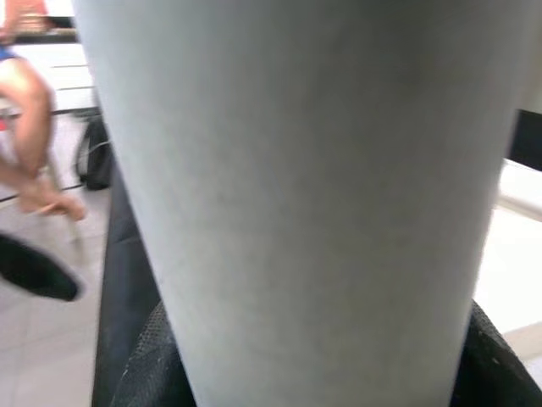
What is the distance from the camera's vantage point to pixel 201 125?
0.138 ft

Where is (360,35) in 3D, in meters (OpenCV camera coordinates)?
(0.009, -0.017, 0.036)

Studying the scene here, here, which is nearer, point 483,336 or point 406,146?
point 406,146

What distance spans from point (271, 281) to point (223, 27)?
0.108 feet

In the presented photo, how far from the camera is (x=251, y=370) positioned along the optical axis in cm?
5.7

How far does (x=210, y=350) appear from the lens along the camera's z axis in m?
0.058

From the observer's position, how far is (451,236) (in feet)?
0.156

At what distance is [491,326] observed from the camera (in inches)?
2.57

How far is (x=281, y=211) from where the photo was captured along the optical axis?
4.4cm

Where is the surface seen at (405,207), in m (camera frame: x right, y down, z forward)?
(0.017, 0.001, 0.044)

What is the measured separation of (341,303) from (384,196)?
0.67 inches

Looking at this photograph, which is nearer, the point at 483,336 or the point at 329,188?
the point at 329,188

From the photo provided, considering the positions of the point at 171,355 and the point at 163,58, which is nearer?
the point at 163,58

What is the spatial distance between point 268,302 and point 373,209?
2.0 cm

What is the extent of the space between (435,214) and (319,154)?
18 mm

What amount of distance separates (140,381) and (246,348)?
20 millimetres

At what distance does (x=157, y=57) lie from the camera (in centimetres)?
4.0

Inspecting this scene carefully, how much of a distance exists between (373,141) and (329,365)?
0.036 meters

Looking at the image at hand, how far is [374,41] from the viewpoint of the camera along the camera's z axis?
0.037 meters

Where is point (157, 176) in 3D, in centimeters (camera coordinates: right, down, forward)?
(-1.6, -0.3, 4.8)

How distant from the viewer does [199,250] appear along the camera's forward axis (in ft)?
0.164
